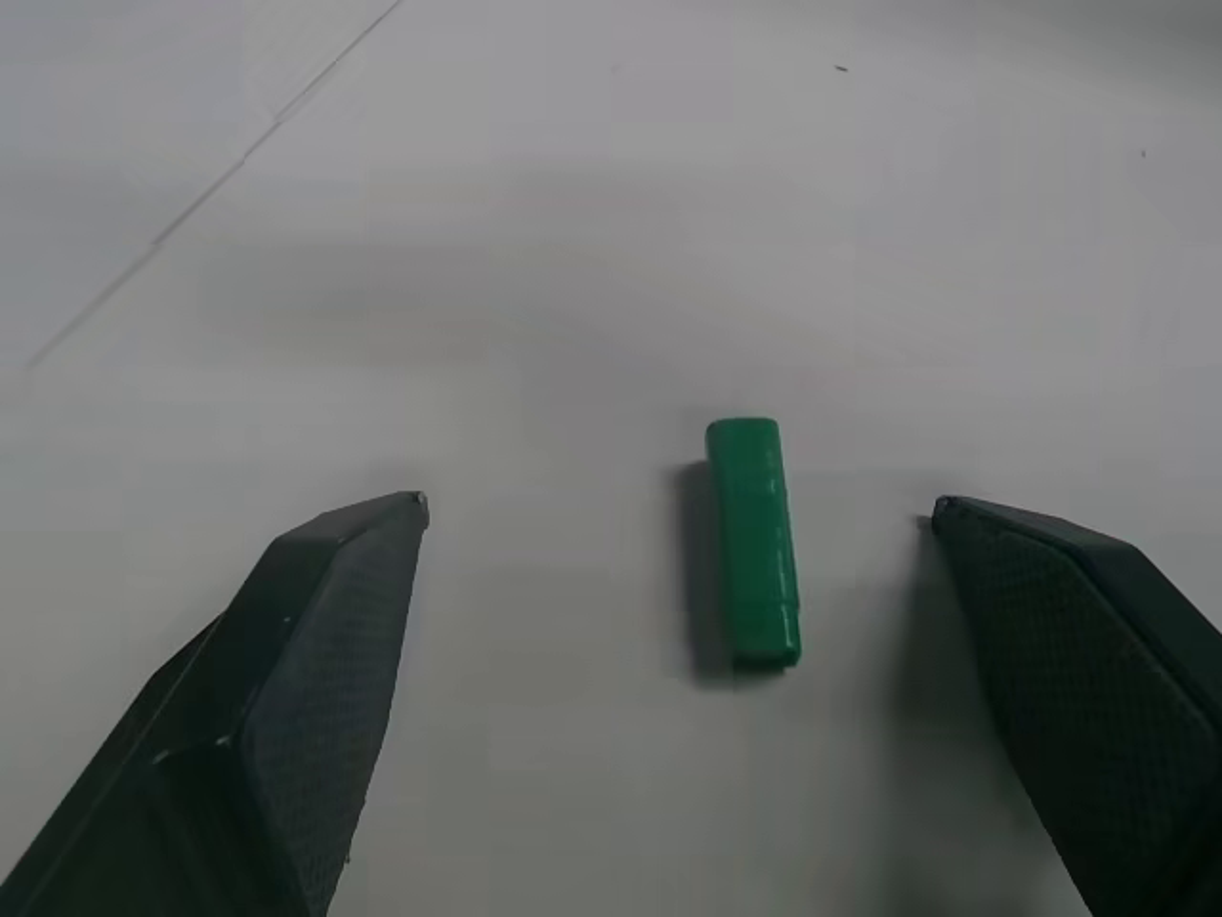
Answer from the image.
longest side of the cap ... 0.03 meters
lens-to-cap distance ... 0.09 meters
